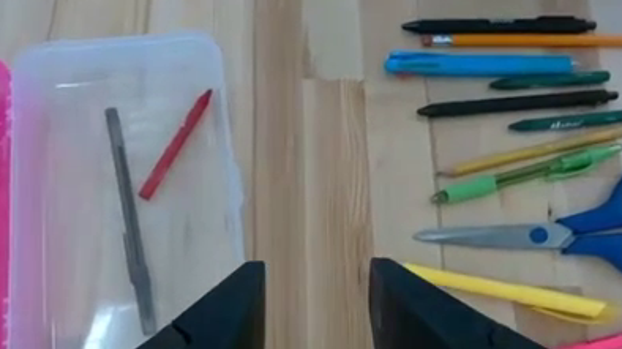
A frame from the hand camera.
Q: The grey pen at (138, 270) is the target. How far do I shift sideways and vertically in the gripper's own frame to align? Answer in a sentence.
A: It's 9.6 centimeters to the left and 9.8 centimeters down in the gripper's frame.
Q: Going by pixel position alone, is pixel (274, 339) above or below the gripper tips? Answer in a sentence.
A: Pixel (274, 339) appears below the gripper tips in the picture.
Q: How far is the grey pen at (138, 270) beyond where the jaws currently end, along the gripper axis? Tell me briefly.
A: Estimated 18.9 centimeters.
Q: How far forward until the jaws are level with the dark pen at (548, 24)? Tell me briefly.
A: 30.2 centimeters ahead.
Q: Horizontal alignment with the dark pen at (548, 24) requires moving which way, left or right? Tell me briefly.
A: Should be right.
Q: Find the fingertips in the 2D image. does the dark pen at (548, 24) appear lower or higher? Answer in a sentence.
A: In the 2D image, the dark pen at (548, 24) appears higher than the fingertips.
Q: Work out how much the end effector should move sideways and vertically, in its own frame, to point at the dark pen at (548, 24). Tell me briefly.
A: Move 19.3 centimeters to the right and 4.7 centimeters up.
